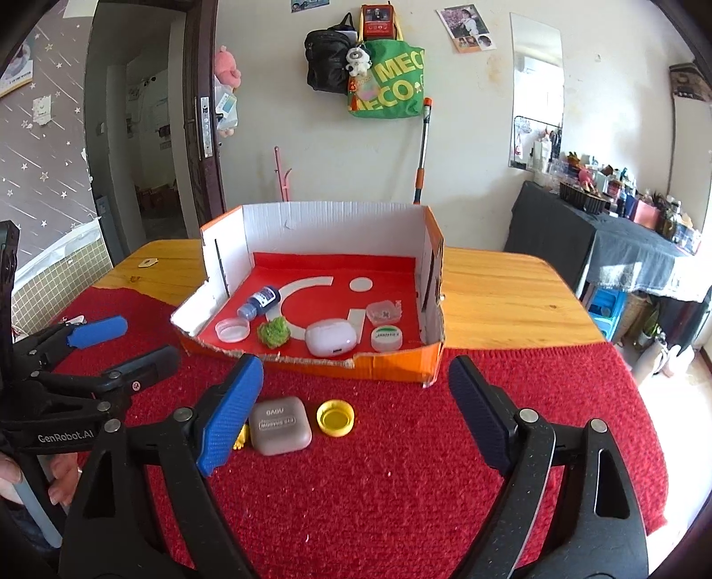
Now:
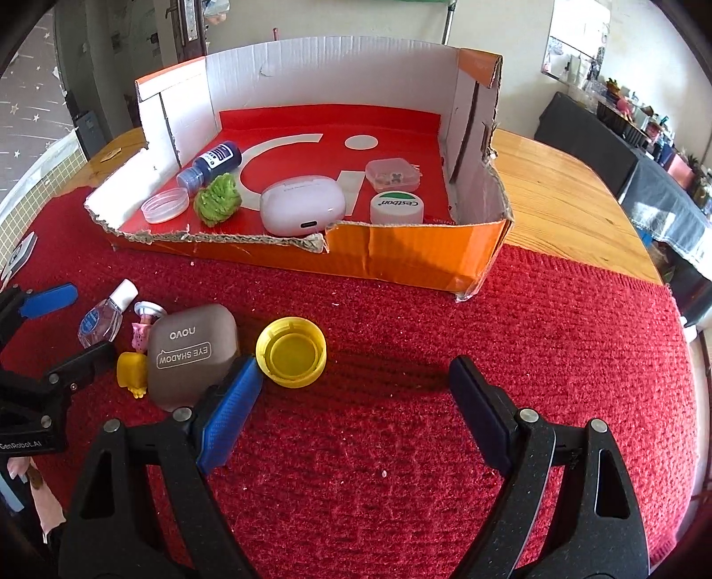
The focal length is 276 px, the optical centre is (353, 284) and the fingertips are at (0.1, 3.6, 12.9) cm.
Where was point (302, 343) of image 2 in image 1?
[339, 413]
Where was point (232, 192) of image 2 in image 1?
[286, 328]
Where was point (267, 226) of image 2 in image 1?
[312, 352]
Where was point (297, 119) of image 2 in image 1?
[313, 264]
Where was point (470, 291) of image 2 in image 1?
[430, 380]
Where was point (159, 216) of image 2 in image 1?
[231, 338]
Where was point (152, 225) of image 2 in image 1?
[225, 343]
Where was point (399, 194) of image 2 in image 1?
[387, 328]
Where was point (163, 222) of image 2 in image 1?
[234, 342]
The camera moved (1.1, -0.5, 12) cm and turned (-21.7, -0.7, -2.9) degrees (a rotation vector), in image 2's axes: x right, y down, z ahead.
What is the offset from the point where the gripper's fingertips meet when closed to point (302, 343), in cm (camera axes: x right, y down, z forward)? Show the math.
In image 1: (339, 413)
Lens distortion: too large to triangulate
Depth: about 11.9 cm
Right of the camera = (x - centre x) * depth / focal length = (302 - 353) * 11.9 / 276 = -2.2 cm
Down from the camera = (y - centre y) * depth / focal length = (343 - 284) * 11.9 / 276 = 2.5 cm
Offset = (right, down, depth) - fingertips = (-2.2, 2.5, 11.9) - (0.1, 3.6, 12.9) = (-2.3, -1.1, -1.0) cm
If I closed now, would that point be between the fingertips? maybe
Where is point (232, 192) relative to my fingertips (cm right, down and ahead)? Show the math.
In image 1: (286, 328)
Lens distortion: too large to triangulate
Depth: about 15.8 cm
Right of the camera: about -7.8 cm
Down from the camera: about -5.9 cm
Offset = (right, down, depth) - fingertips = (-7.8, -5.9, 15.8) - (0.1, 3.6, 12.9) = (-7.9, -9.5, 2.9) cm
If I closed now, would that point be between the fingertips? no
